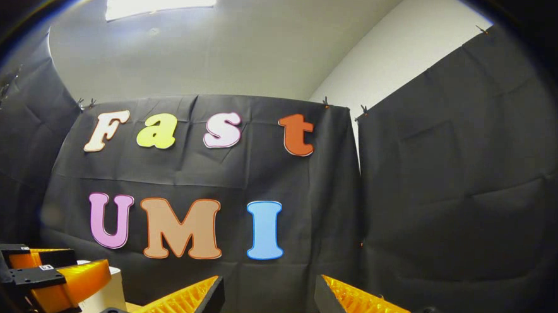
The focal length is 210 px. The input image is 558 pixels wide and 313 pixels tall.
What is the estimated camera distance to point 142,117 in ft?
3.390

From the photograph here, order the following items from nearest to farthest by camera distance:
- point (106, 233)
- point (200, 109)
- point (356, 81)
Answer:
point (106, 233) → point (200, 109) → point (356, 81)

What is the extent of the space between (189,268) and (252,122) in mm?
873

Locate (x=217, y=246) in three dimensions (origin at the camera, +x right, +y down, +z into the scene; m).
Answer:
(-0.258, 0.417, 0.762)

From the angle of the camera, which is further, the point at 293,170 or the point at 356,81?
the point at 356,81

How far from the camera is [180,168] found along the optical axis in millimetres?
911

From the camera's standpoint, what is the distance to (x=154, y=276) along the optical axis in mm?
633

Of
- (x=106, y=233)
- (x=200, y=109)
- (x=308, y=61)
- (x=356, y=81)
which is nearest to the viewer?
(x=106, y=233)

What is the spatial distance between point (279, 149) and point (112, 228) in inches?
37.28

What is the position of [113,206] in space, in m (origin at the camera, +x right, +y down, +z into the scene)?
(-0.806, 0.218, 0.748)

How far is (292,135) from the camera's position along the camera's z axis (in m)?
1.104

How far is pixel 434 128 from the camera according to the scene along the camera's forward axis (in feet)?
2.401

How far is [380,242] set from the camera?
0.807m

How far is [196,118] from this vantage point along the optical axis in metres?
1.080

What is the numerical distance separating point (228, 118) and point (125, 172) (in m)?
0.630

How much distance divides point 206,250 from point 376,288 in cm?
81.2

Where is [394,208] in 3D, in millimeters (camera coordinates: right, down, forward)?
(533, 238, 818)

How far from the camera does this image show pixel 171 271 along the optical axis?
2.180 feet

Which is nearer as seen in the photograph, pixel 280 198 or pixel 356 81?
pixel 280 198

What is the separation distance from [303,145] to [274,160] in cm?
19.4

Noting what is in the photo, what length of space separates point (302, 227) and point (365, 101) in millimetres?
1237

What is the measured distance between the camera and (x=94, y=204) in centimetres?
70.6
